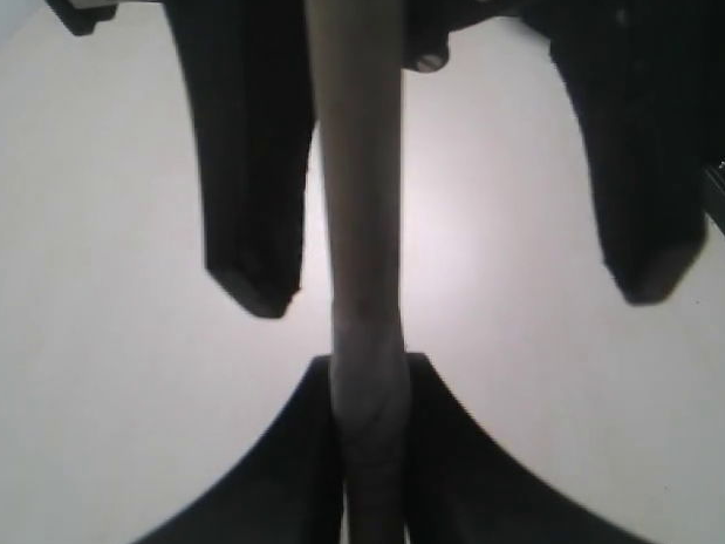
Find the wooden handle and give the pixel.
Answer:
[362,222]

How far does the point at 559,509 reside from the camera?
6.6cm

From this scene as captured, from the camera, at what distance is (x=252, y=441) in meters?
0.317

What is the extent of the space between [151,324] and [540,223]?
290 mm

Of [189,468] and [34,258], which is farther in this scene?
[34,258]

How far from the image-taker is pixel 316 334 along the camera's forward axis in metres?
0.371

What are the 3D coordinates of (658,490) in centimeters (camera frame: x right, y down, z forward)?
(15.2, 11.2, 30.6)

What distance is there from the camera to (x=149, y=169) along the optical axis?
1.602 ft

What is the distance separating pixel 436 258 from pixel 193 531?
0.361m

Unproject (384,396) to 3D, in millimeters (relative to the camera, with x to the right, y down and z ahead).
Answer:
(3, 19, 90)

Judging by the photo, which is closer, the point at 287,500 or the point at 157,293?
the point at 287,500

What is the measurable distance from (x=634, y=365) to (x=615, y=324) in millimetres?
31

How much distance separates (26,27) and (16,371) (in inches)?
20.42

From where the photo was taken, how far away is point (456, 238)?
0.430 meters

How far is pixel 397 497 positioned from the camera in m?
0.098

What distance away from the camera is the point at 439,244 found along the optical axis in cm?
42.6

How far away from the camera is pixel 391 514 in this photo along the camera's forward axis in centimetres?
9.9

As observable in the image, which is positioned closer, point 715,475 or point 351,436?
point 351,436
